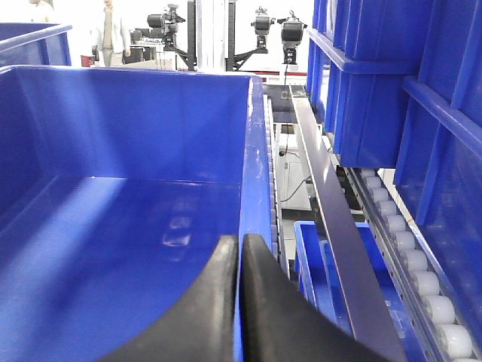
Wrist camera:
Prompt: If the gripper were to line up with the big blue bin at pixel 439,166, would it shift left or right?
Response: right

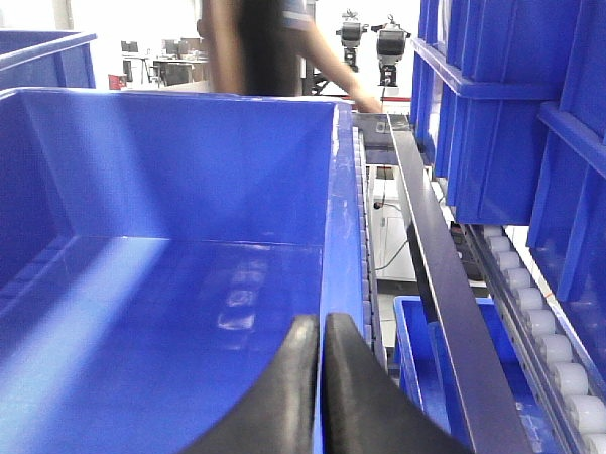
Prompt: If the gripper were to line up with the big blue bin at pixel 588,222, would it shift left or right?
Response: right

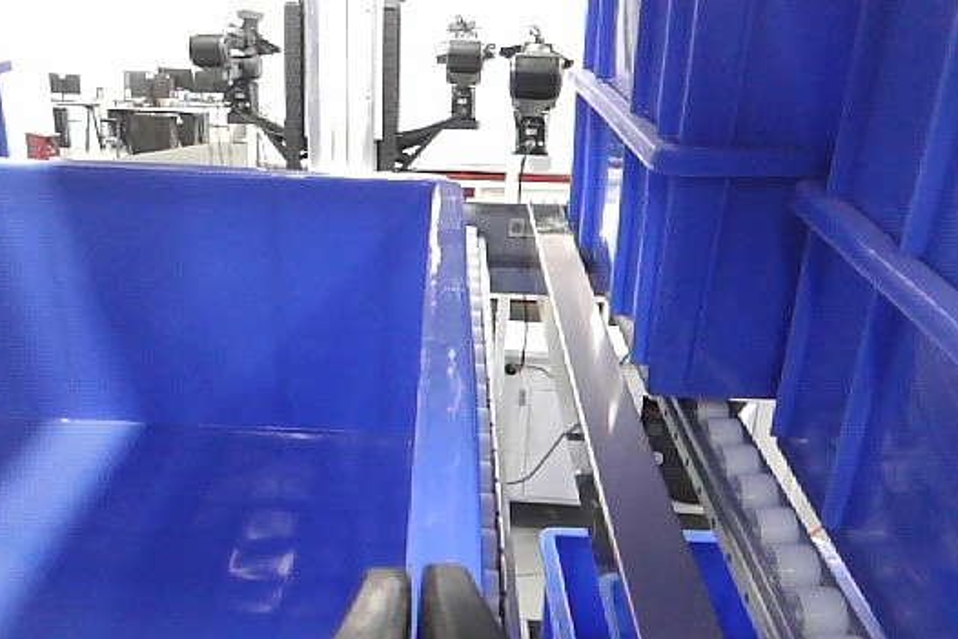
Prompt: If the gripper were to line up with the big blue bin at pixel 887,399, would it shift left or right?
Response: right

